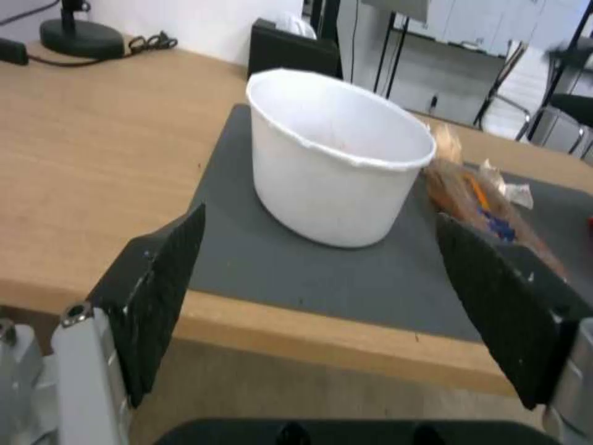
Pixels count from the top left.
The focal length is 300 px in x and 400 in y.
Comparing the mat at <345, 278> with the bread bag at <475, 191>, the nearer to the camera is the mat.
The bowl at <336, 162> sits 27.5 centimeters from the camera.
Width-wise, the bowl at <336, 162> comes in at 18.1 centimeters.
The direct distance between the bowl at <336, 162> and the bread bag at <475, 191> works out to 28.5 centimeters.
